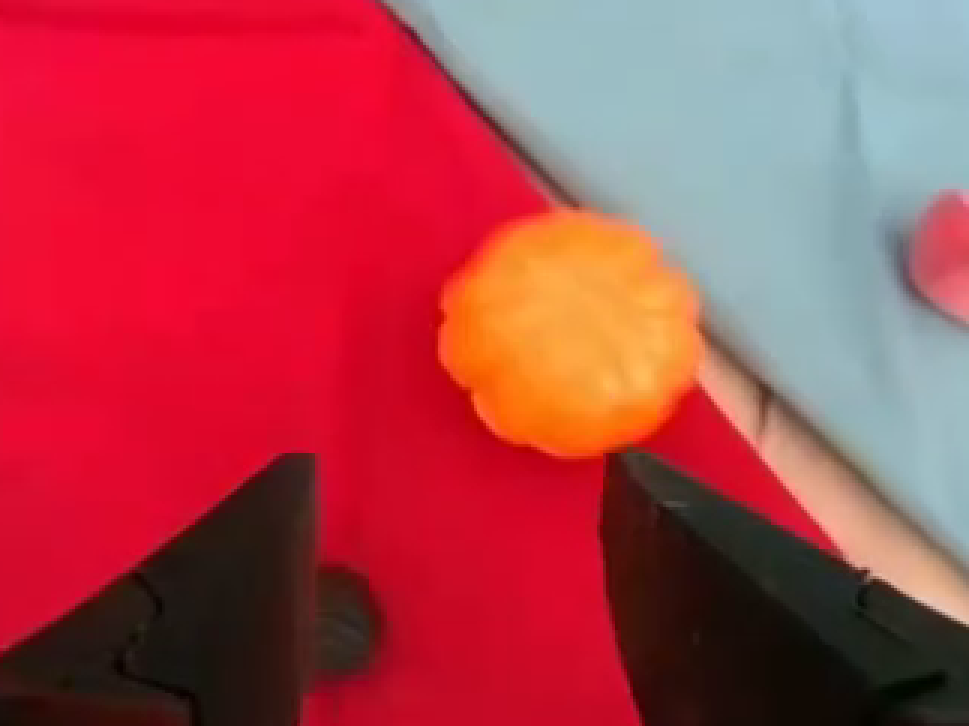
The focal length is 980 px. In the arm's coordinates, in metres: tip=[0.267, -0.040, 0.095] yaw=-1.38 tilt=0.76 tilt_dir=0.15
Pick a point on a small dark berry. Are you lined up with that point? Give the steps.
Small dark berry: at (340, 622)
Spot straight below the gripper: (388, 608)
Error right in the picture ≈ -0.010 m
Error up in the picture ≈ -0.003 m
Picture right, in the arm's axes = (cos(yaw), sin(yaw)) = (cos(-1.38), sin(-1.38)) = (0.190, -0.982)
Picture up, in the arm's axes = (-sin(yaw), cos(yaw)) = (0.982, 0.190)
Move = error right · picture right + error up · picture up = -0.010 · (0.190, -0.982) + (-0.003) · (0.982, 0.190) = (-0.005, 0.009) m
Target = tip + move = (0.267, -0.040) + (-0.005, 0.009) = (0.262, -0.031) m
Length of the move = √((-0.005)² + 0.009²) = 0.010 m
Lined up (within 0.02 m)? 0.010 < 0.02, so yes
